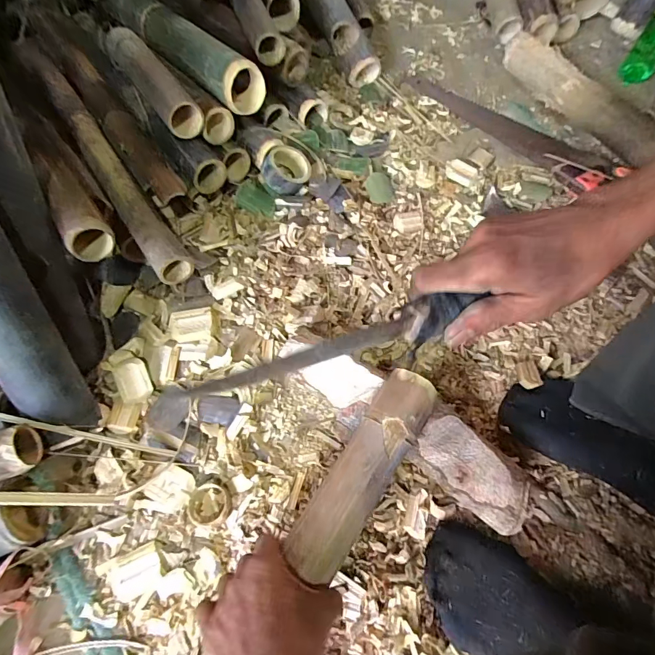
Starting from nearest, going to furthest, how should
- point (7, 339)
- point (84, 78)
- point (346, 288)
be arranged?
point (7, 339)
point (346, 288)
point (84, 78)

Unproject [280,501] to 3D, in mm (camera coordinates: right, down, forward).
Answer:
(-56, 206, 469)

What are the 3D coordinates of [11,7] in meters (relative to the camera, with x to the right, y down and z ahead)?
(-0.746, -0.754, 0.936)

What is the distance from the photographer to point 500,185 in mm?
669

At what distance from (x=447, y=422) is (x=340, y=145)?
1.706 feet

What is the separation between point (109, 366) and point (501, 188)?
66.7 cm

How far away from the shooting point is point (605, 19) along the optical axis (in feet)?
2.695

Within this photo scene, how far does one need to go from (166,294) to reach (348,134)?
437 mm

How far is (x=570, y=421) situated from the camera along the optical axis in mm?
465

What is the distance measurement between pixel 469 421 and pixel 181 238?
0.505m

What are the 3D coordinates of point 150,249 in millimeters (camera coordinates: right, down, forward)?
(-230, -102, 517)

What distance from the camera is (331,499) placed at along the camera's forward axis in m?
0.388

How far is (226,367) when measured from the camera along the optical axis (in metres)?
0.543

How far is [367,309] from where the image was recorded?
57.8 centimetres

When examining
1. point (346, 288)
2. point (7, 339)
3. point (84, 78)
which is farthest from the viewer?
point (84, 78)

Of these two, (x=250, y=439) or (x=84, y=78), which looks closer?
(x=250, y=439)

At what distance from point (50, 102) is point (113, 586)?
71.8 centimetres

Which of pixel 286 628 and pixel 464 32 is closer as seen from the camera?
pixel 286 628

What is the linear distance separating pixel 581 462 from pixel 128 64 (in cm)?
84.1

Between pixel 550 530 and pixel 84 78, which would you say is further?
pixel 84 78

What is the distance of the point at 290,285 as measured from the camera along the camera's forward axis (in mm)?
603

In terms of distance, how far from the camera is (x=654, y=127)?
59.5 centimetres

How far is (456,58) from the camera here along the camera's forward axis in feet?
2.726
